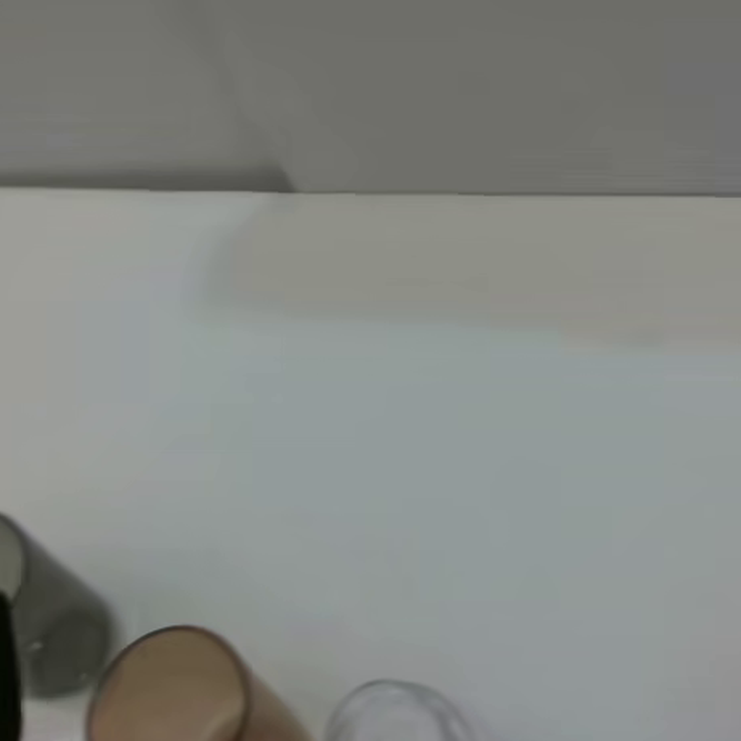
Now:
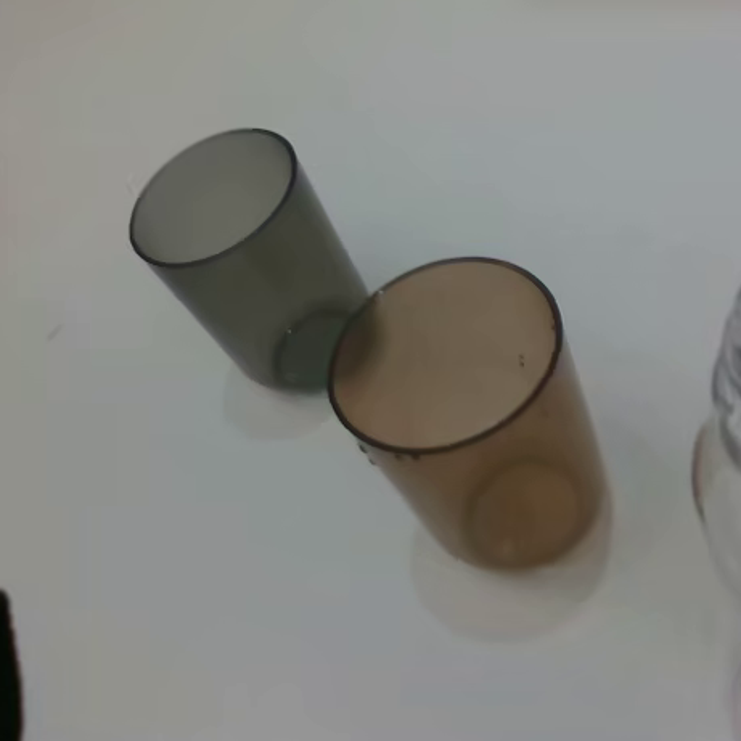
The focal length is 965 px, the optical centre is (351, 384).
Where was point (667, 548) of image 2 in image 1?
out of view
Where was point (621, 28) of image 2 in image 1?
[249, 351]
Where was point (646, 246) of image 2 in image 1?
[290, 541]
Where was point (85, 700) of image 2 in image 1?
out of view
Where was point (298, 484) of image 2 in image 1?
out of view
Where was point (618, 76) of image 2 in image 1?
[252, 394]
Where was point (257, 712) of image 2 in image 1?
out of view
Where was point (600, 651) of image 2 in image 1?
out of view
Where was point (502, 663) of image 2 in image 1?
out of view
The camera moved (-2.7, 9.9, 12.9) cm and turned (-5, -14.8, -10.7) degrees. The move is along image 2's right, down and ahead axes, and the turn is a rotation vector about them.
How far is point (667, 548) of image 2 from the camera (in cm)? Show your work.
Same point in image 1: out of view, so can't triangulate
Depth ≈ 31.5 cm
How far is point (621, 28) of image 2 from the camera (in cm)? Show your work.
Same point in image 1: (249, 351)
Lens distortion: small
Corrected for the turn = (249, 351) rotated by (5, 14.8, 10.7) degrees = (515, 271)
Shift in y = 271 - 28 = 243 px
Pixels from centre = 271 - 384 = -113 px
Depth = (focal length × move down - pixels from centre × move ahead) / shift = (965 × 9.9 - (-113) × 12.9) / 243 = (9553.5 - (-1457.7)) / 243 = 11011.2 / 243 = 45.3 cm
